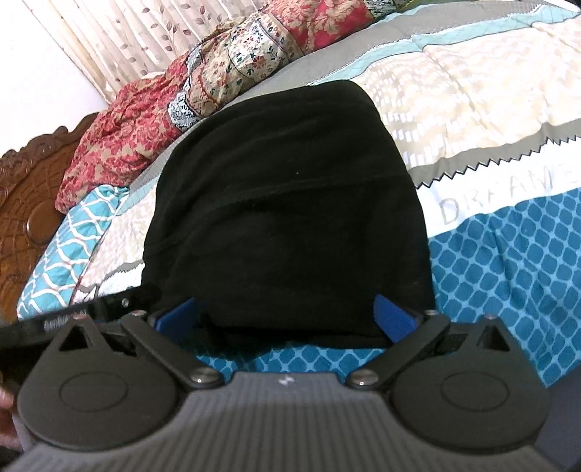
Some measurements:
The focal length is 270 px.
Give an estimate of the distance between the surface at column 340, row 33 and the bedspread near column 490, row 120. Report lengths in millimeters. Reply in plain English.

They're about 583 mm apart.

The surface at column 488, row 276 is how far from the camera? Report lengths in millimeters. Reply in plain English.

Its depth is about 117 mm.

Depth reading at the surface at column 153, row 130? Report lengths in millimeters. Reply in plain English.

Its depth is about 777 mm.

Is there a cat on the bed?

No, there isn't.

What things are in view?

Black cloth, bed, quilt, pillows, headboard, curtain, gripper.

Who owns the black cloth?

I can't tell from the photo who owns it.

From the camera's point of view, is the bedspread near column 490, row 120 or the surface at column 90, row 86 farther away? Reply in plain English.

The surface at column 90, row 86.

